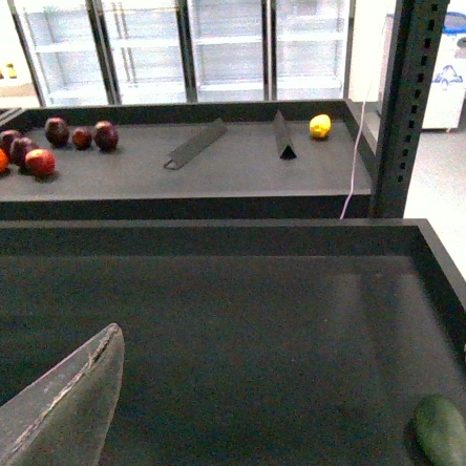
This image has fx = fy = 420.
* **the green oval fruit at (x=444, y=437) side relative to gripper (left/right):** Right
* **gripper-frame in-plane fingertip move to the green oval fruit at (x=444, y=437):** 19.2 cm to the right and 33.4 cm down
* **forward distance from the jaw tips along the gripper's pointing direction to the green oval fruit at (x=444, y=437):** 21.3 cm
